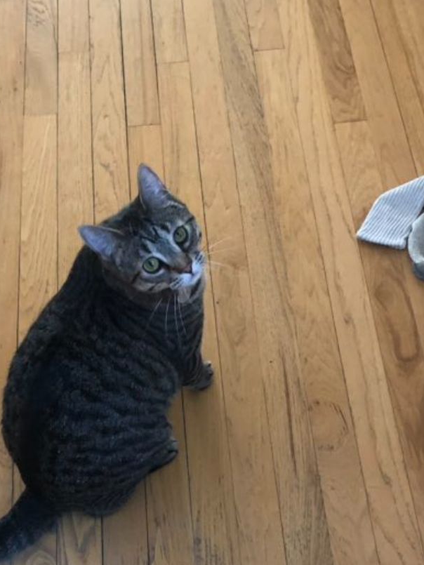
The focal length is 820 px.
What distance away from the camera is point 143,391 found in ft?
4.62

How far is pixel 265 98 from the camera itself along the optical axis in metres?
2.10

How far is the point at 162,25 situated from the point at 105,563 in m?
1.42

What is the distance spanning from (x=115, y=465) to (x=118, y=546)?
9.3 inches

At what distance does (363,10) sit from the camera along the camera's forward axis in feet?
7.34

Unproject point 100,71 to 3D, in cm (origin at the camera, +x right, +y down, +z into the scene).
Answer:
(-29, -53, 218)

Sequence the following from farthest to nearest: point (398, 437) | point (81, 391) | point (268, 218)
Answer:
point (268, 218)
point (398, 437)
point (81, 391)

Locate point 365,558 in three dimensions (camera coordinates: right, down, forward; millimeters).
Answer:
(283, 507, 1470)

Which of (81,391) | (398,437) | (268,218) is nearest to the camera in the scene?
(81,391)

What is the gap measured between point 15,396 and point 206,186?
805 mm

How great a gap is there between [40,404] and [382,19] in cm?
146

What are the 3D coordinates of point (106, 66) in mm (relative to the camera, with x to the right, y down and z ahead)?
(-270, -549, 2183)

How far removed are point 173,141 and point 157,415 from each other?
82 cm

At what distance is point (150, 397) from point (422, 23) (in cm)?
134

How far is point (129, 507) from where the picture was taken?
155cm

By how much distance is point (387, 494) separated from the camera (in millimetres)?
1537

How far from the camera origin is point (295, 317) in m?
1.76

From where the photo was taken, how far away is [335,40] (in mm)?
2186

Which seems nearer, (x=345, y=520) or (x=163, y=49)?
(x=345, y=520)

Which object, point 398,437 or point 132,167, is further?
point 132,167

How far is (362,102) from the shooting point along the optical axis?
6.81ft

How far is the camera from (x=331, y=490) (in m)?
1.55
